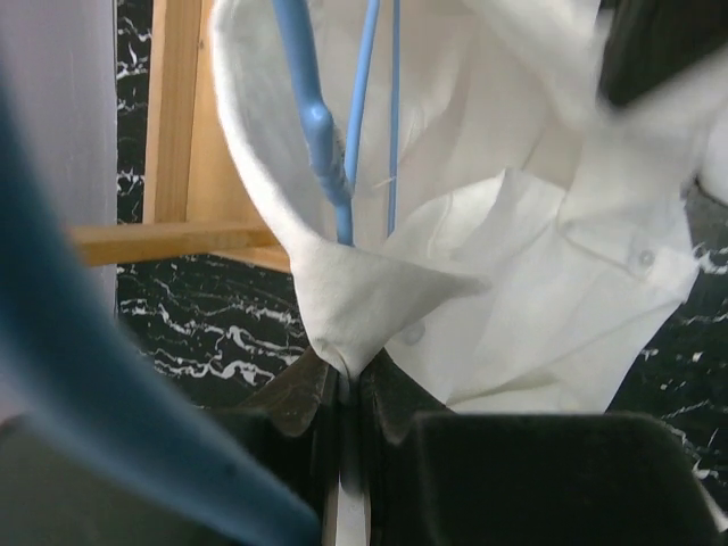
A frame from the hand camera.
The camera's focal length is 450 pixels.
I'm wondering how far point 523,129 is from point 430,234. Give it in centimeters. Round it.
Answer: 11 cm.
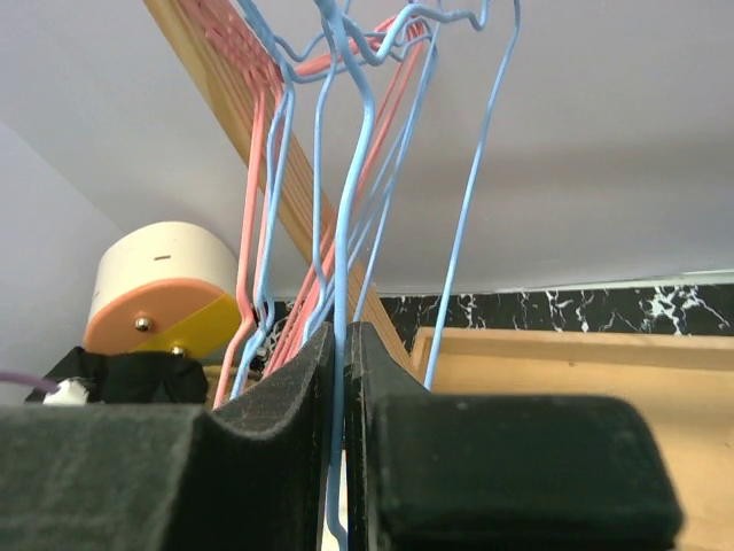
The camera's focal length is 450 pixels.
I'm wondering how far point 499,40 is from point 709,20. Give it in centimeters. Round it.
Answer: 18 cm.
